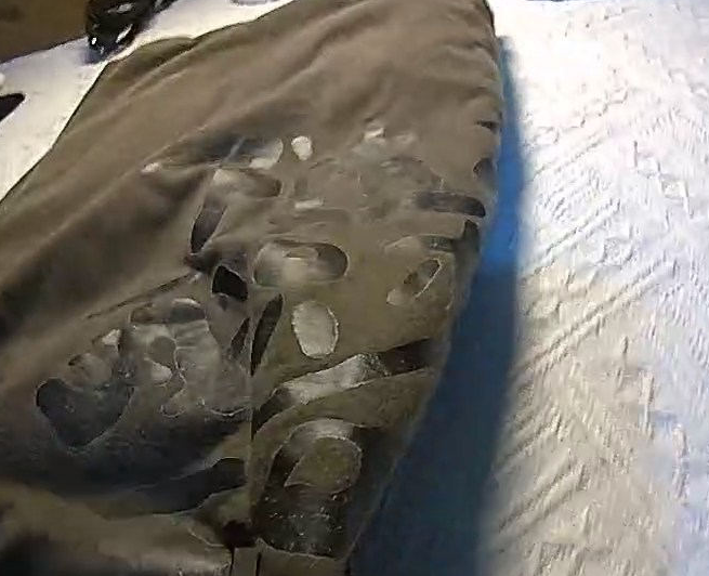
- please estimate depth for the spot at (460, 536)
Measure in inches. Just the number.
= 5.9
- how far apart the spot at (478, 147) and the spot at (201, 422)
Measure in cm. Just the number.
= 12.9
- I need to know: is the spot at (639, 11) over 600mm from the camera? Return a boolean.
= False
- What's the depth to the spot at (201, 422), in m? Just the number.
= 0.149
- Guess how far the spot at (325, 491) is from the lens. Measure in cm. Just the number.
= 11.6
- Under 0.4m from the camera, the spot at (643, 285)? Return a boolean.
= True
